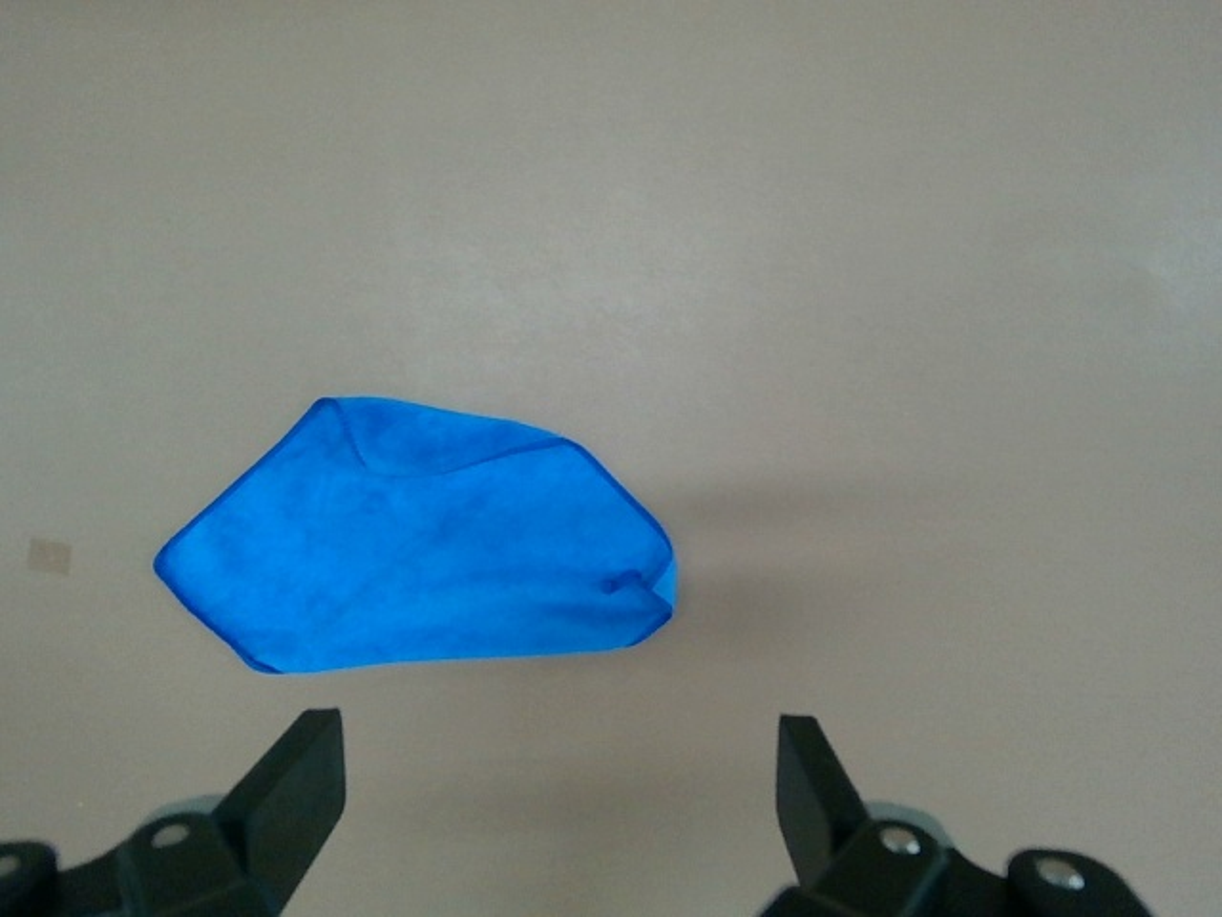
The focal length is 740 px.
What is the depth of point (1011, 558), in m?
0.561
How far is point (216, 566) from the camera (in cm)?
54.3
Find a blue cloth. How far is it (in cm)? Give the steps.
Pixel: (401, 533)
Edge pixels: (165, 547), (647, 511)
Apparent size = √((647 − 165)² + (547 − 511)²) = 483 px
Physical size ≈ 35.6 cm
Depth = focal length × physical size / apparent size = 740 × 35.6 / 483 = 54.5 cm
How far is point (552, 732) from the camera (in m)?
0.566
